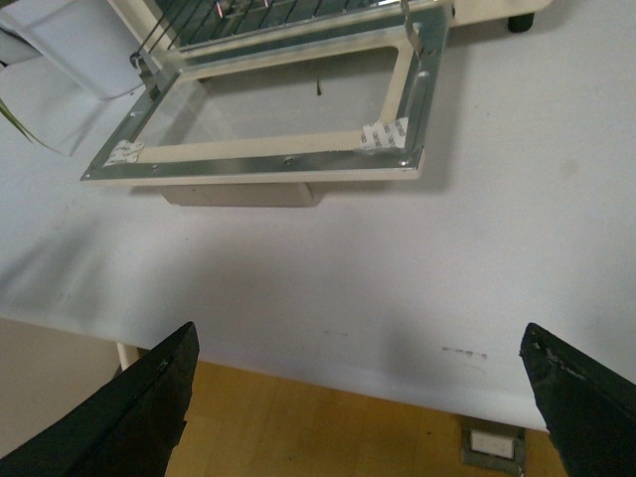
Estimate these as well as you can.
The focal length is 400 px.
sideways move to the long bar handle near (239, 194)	left by 66 millimetres
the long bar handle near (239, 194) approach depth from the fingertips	193 millimetres
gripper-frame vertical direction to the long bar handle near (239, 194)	down
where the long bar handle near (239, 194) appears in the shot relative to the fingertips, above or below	above
